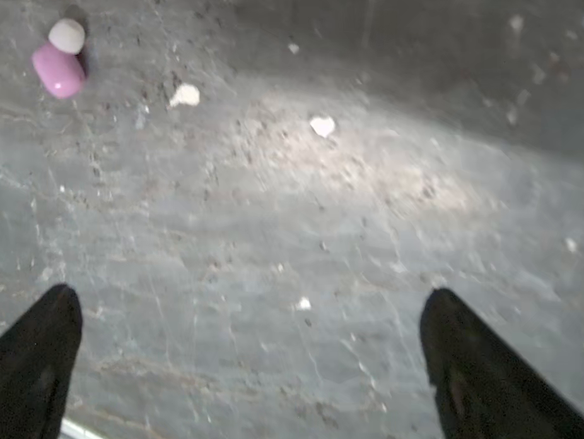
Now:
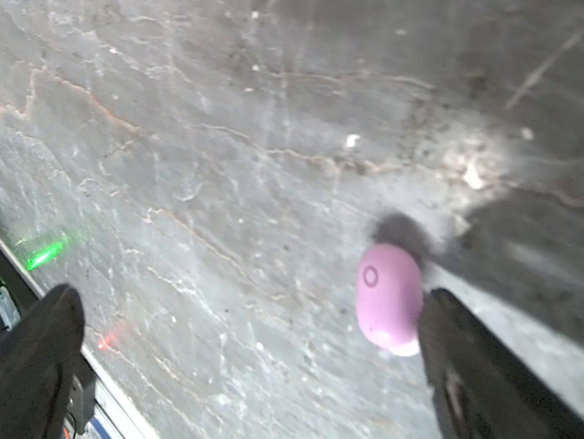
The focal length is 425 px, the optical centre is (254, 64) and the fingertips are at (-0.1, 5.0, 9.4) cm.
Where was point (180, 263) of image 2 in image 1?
out of view
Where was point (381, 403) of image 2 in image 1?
[148, 170]
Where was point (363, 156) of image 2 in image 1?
out of view
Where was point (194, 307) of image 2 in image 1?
[5, 191]
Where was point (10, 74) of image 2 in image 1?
out of view
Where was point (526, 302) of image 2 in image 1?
[193, 23]
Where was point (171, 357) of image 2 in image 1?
out of view
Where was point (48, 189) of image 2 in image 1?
out of view
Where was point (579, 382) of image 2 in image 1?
[230, 63]
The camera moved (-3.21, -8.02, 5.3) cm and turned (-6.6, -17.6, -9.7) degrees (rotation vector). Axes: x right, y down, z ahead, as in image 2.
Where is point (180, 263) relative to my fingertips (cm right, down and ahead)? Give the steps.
Match in image 1: out of view, so can't triangulate
Depth by eye ~ 17.7 cm
Right of the camera ~ -3.1 cm
Down from the camera ~ 7.8 cm
From the fingertips = (right, down, depth) - fingertips = (-3.1, 7.8, 17.7) - (-0.1, 5.0, 9.4) = (-3.0, 2.8, 8.3) cm
Would the fingertips close on that exact spot? no
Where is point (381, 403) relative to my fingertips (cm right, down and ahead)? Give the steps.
Match in image 1: (148, 170)
Lens distortion: small
With the camera's turn undone = (148, 170) rotated by (6.6, 17.6, 9.7) degrees = (270, 109)
Parallax in y = 109 - 403 = -294 px
Pixels from centre = 109 - 64 = 45 px
Depth = (focal length * move down - pixels from centre * move ahead) / parallax = (425 * (-8.02) - 45 * 5.3) / (-294) = (-3408.5 - 238.5) / (-294) = -3647 / (-294) = 12.4 cm
Right of the camera ~ 3.8 cm
Down from the camera ~ 9.3 cm
From the fingertips = (right, down, depth) - fingertips = (3.8, 9.3, 12.4) - (-0.1, 5.0, 9.4) = (3.9, 4.3, 3.0) cm
Would the fingertips close on that exact spot? no
